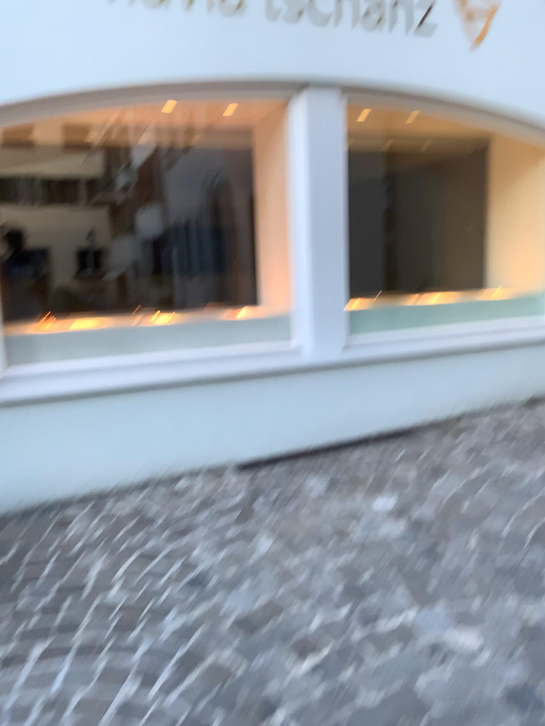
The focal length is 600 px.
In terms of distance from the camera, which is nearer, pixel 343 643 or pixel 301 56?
pixel 343 643

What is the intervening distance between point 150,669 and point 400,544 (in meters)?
0.95

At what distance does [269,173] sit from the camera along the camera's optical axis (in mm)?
3281

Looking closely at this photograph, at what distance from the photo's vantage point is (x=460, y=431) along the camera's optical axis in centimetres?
312

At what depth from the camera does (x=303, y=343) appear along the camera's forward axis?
3195mm

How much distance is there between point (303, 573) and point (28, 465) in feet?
4.51

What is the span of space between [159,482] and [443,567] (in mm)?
1386

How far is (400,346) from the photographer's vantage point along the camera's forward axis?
11.2 ft

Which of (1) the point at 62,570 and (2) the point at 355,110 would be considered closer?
(1) the point at 62,570

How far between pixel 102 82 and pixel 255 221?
1053mm

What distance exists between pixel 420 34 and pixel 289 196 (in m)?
1.03

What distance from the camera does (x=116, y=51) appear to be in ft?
8.55

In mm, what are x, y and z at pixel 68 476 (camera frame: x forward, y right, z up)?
(2744, -922, -552)

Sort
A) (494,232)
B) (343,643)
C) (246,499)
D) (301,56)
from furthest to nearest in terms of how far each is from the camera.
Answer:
(494,232), (301,56), (246,499), (343,643)

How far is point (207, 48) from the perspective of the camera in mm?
2719

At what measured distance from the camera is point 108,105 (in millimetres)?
2652

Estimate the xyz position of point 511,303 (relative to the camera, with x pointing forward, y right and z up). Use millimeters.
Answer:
(3486, 1382, 298)

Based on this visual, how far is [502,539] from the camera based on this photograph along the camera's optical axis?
6.72 ft

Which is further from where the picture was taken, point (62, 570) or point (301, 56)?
point (301, 56)

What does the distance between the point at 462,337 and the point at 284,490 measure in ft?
4.77

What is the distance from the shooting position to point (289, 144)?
3135mm

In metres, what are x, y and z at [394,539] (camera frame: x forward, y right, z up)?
(2.20, 0.45, -0.67)

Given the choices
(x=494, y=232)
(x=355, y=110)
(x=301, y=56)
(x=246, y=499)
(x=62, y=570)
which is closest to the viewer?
(x=62, y=570)
